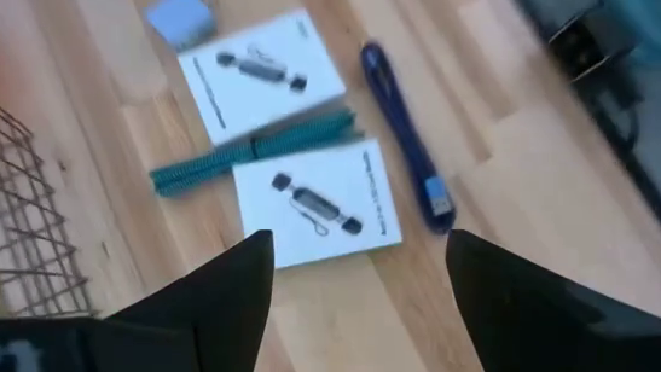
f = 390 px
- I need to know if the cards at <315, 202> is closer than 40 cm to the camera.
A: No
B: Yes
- B: Yes
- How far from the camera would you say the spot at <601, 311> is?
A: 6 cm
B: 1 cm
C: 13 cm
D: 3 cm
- A: 6 cm
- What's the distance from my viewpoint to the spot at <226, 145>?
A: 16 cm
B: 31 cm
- B: 31 cm
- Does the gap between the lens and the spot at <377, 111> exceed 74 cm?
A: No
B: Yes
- A: No
